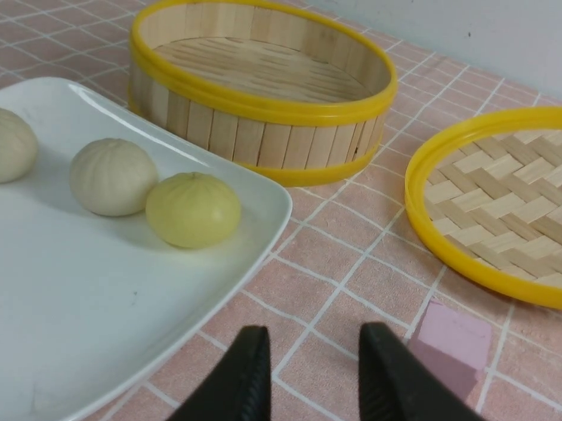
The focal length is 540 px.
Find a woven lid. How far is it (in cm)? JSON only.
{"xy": [544, 195], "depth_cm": 42.4}
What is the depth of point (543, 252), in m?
0.37
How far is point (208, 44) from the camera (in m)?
0.53
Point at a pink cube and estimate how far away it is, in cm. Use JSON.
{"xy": [451, 339], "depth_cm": 26.9}
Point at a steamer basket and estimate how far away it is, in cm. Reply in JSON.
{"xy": [258, 78], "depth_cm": 49.6}
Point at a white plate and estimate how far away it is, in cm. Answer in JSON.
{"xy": [53, 302], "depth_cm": 28.5}
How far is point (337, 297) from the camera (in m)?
0.33
